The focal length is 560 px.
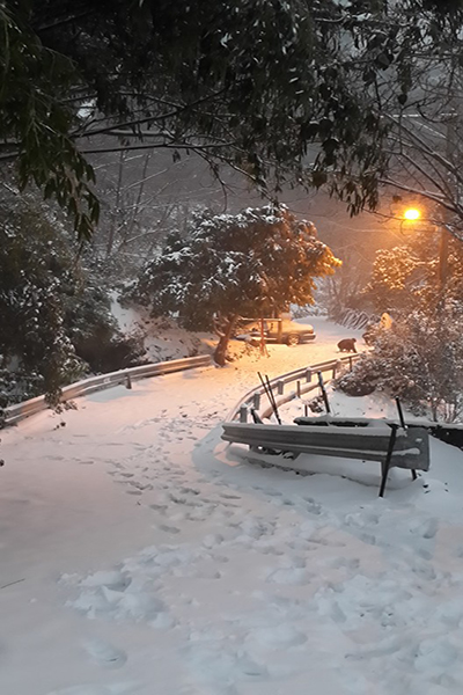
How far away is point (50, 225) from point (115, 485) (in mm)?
5702

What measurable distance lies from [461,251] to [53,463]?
1866 centimetres

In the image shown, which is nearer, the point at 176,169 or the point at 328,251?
the point at 328,251

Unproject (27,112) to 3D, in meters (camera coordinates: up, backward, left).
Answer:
(1.25, -2.98, 1.09)

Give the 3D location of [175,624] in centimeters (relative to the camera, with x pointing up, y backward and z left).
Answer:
(-179, -361, 36)

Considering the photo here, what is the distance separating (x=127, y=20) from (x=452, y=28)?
2757 mm

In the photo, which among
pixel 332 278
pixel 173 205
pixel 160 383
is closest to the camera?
pixel 160 383

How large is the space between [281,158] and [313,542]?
3.79m

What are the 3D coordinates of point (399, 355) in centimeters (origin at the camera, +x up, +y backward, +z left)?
(-28, -2055, -620)

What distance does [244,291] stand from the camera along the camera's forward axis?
2575 cm

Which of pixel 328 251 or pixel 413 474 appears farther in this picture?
pixel 328 251

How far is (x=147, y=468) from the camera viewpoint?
9312mm

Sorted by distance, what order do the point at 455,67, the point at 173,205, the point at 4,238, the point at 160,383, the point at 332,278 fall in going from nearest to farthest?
the point at 455,67
the point at 4,238
the point at 160,383
the point at 173,205
the point at 332,278

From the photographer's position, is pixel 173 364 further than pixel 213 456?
Yes

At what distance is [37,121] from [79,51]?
2413 millimetres

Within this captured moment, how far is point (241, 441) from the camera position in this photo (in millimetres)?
9758

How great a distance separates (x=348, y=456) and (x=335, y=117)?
13.7 feet

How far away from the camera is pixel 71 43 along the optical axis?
477cm

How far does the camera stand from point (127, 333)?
26.0 meters

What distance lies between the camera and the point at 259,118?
5.10 m

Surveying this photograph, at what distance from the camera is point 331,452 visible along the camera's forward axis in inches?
292

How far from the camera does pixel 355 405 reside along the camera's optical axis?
825 inches

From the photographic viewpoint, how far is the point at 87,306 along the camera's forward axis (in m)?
21.1
